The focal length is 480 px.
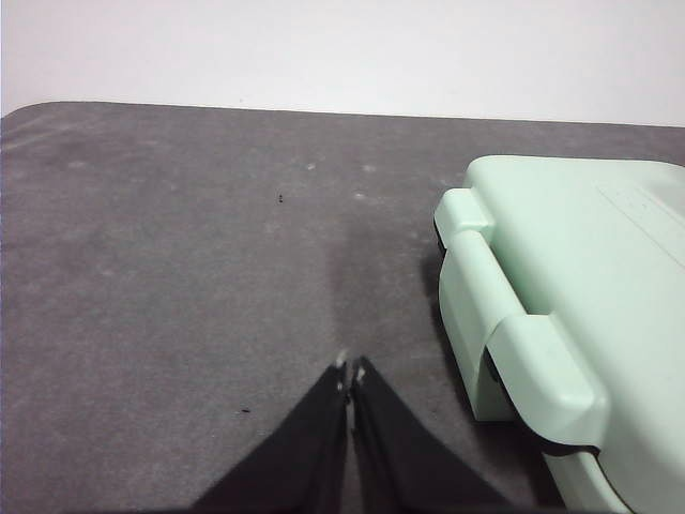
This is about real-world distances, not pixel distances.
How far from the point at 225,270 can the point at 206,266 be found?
0.051 feet

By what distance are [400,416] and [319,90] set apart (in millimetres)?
633

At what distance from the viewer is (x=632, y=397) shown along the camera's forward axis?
0.164 meters

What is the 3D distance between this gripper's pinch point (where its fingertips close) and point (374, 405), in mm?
30

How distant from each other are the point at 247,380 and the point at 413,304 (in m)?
0.125

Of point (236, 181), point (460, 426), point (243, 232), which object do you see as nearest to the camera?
point (460, 426)

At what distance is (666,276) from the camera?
8.70 inches

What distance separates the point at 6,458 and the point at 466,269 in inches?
9.21

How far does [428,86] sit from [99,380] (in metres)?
0.569

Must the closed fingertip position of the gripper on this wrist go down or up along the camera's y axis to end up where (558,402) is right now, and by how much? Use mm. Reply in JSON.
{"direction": "down", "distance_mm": 21}

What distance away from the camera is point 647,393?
6.46 inches

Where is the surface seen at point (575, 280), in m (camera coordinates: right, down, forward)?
(0.100, 0.010, 0.217)

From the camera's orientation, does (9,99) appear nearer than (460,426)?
No

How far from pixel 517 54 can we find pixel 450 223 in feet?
1.584

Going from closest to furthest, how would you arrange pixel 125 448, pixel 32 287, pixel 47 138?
1. pixel 125 448
2. pixel 32 287
3. pixel 47 138

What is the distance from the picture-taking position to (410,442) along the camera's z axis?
80mm

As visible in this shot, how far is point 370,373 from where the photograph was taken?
0.353ft

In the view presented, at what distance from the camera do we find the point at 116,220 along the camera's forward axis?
1.307 ft

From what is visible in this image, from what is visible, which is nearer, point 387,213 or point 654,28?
point 387,213

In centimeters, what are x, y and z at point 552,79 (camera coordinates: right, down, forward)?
(28.4, -25.0, 68.7)

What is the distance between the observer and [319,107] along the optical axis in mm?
678

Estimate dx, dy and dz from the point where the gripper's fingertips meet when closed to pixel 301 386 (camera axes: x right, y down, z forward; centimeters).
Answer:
(-2.8, 4.1, 14.3)

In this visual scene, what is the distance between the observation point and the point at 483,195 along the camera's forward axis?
11.75 inches

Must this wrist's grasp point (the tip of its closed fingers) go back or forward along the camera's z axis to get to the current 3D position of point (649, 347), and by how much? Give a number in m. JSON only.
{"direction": "forward", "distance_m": 0.058}

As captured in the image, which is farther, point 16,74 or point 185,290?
point 16,74

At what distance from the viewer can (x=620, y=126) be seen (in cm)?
72.1

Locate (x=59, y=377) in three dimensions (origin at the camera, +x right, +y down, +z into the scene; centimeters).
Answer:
(-15.5, 6.4, 26.1)
